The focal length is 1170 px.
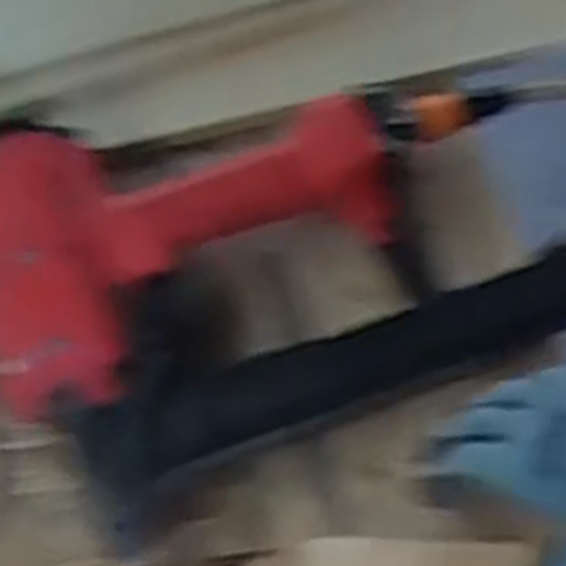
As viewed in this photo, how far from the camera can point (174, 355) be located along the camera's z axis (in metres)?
0.595

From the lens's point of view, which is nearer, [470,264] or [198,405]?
[198,405]

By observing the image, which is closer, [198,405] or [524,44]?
[198,405]

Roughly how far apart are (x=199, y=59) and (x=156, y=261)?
162 mm

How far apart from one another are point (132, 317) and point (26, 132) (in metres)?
0.120

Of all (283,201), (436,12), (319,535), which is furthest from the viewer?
(436,12)

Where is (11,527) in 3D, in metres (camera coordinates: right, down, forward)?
(-0.137, 0.123, 0.593)

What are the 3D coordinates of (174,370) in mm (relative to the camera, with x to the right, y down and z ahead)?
(-55, 44, 593)

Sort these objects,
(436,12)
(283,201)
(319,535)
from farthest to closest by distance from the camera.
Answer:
(436,12) > (283,201) > (319,535)

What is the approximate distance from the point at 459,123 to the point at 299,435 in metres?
0.209

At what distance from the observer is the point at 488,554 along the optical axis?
55.5 cm

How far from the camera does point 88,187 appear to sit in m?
0.618

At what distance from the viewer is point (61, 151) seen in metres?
0.618

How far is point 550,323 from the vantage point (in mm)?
624

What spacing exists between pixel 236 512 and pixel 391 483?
8.0cm

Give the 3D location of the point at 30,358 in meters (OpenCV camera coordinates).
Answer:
(-0.123, 0.037, 0.575)

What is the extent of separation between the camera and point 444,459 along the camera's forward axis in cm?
54.5

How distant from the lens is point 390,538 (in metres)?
0.570

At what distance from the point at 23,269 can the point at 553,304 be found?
0.909 ft

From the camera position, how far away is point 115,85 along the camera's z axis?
0.693 meters

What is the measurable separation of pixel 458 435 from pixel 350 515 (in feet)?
0.240

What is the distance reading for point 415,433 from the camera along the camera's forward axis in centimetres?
59.8

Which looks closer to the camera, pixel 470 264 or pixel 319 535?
pixel 319 535
